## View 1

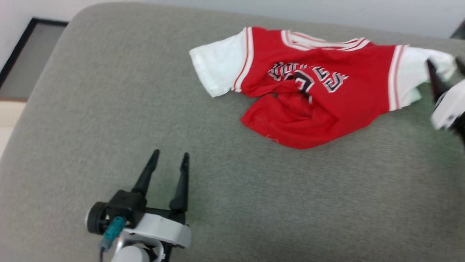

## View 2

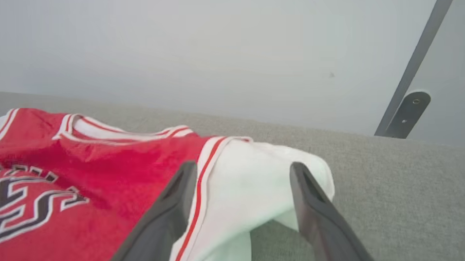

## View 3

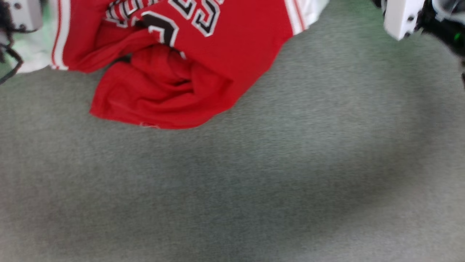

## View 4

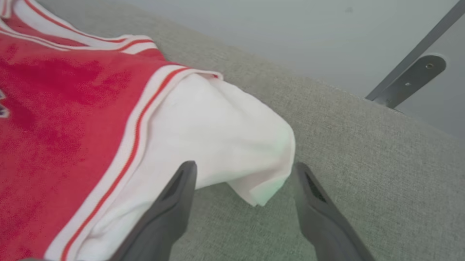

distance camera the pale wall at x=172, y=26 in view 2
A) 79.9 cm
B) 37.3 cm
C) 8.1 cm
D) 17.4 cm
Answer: B) 37.3 cm
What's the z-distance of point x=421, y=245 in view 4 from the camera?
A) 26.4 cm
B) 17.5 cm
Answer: B) 17.5 cm
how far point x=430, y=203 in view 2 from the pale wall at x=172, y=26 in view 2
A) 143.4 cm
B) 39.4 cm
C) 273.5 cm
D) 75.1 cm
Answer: B) 39.4 cm
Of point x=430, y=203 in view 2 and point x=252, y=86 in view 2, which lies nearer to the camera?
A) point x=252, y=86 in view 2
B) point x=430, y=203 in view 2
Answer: B) point x=430, y=203 in view 2
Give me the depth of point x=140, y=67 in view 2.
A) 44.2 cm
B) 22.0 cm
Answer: A) 44.2 cm
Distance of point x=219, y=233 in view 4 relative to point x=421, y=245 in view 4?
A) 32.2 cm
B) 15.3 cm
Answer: B) 15.3 cm
